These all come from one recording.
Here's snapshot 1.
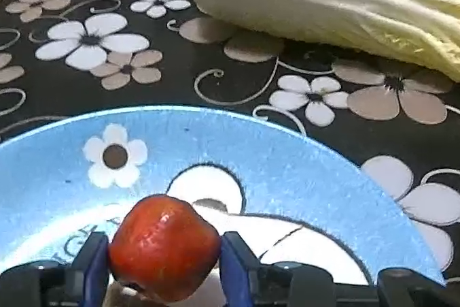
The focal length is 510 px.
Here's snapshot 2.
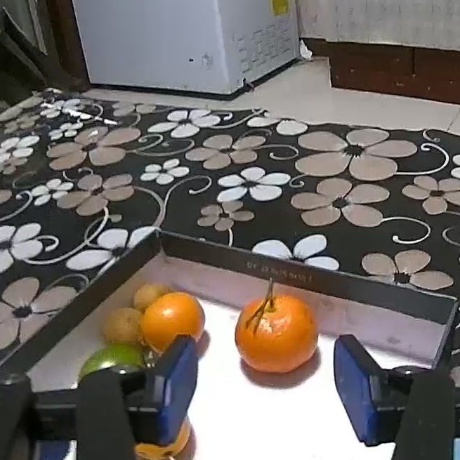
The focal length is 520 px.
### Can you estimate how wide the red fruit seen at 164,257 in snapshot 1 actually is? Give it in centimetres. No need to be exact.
3 cm.

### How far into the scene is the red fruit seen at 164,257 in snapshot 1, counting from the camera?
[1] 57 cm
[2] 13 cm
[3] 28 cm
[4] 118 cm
2

